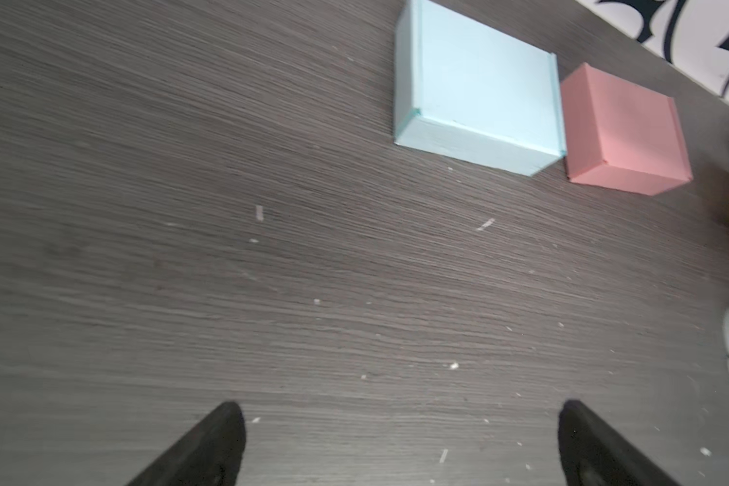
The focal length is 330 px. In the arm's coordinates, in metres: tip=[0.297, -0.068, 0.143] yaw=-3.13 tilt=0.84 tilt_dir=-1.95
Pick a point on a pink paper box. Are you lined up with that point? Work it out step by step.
Pink paper box: pixel (627, 150)
Going straight down, the gripper lands at: (314, 378)
Error right in the image ≈ 0.292 m
Error up in the image ≈ 0.195 m
Image right, in the arm's axes = (cos(yaw), sin(yaw)) = (cos(-3.13), sin(-3.13)) = (-1.000, -0.012)
Image up, in the arm's axes = (-sin(yaw), cos(yaw)) = (0.012, -1.000)
Move = error right × image right + error up × image up = 0.292 × (-1.000, -0.012) + 0.195 × (0.012, -1.000) = (-0.290, -0.199) m
Target = tip + move = (0.297, -0.068) + (-0.290, -0.199) = (0.007, -0.267) m
Length of the move = √((-0.290)² + (-0.199)²) = 0.352 m
Lined up (within 0.02 m)? 0.352 ≥ 0.02, so no
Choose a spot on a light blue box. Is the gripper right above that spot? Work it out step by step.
Light blue box: pixel (478, 85)
Going straight down, the gripper lands at: (314, 378)
Error right in the image ≈ 0.108 m
Error up in the image ≈ 0.207 m
Image right, in the arm's axes = (cos(yaw), sin(yaw)) = (cos(-3.13), sin(-3.13)) = (-1.000, -0.012)
Image up, in the arm's axes = (-sin(yaw), cos(yaw)) = (0.012, -1.000)
Move = error right × image right + error up × image up = 0.108 × (-1.000, -0.012) + 0.207 × (0.012, -1.000) = (-0.106, -0.208) m
Target = tip + move = (0.297, -0.068) + (-0.106, -0.208) = (0.191, -0.276) m
Length of the move = √((-0.106)² + (-0.208)²) = 0.233 m
Lined up (within 0.02 m)? 0.233 ≥ 0.02, so no
